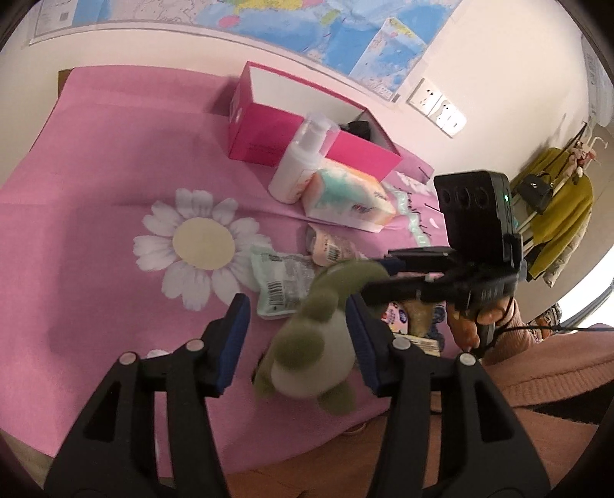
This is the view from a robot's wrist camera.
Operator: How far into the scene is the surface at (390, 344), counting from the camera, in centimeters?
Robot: 7.3
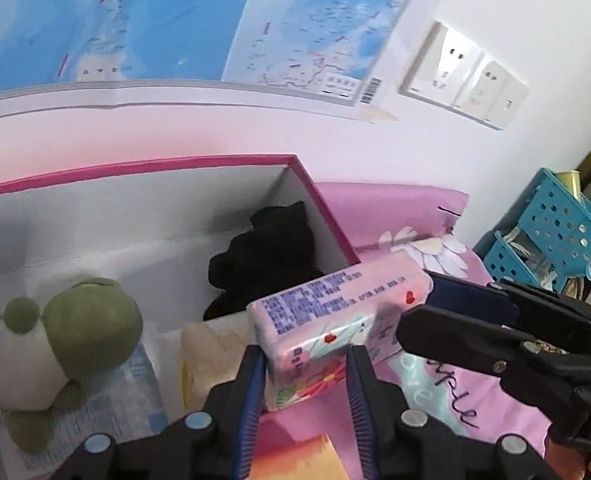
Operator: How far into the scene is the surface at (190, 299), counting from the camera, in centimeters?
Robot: 24.5
